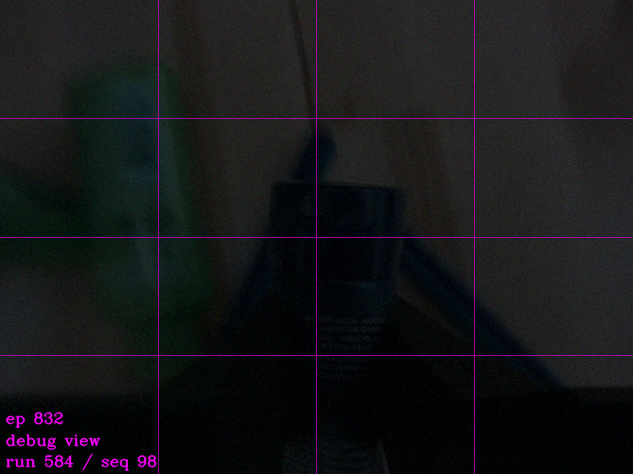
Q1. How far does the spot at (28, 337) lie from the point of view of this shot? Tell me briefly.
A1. Roughly 5.7 inches from the viewpoint.

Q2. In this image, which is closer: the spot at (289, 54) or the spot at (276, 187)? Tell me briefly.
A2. Should be the spot at (276, 187).

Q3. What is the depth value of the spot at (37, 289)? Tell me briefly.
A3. Looks like 5.8 inches.

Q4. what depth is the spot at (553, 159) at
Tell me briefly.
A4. Close to 5.9 inches.

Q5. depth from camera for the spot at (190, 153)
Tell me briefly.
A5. Roughly 5.9 inches from the viewpoint.

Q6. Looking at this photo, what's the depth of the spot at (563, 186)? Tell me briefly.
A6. 5.8 inches.

